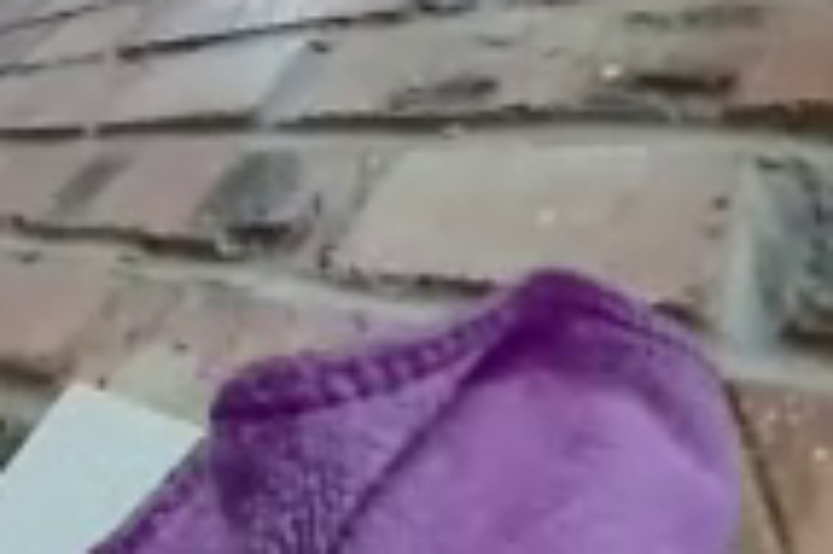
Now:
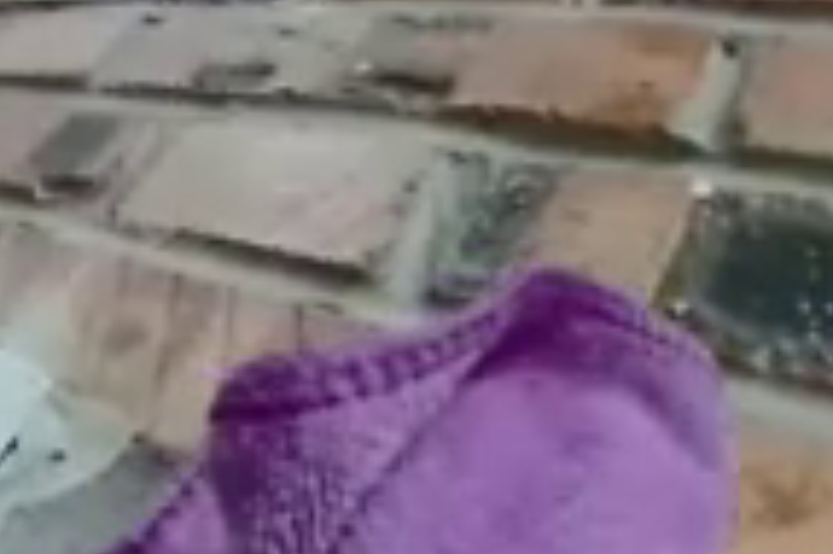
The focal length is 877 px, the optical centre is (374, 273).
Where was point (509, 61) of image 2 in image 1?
[796, 52]
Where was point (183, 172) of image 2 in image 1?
[405, 208]
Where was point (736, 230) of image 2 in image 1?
out of view
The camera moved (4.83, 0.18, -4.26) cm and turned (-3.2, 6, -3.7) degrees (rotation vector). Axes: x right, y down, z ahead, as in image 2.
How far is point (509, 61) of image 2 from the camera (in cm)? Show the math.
Same point in image 1: (796, 52)
Lens distortion: too large to triangulate
Estimated depth ≈ 25.7 cm
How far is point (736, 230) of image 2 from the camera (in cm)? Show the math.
Same point in image 1: out of view, so can't triangulate
Estimated depth ≈ 18.7 cm
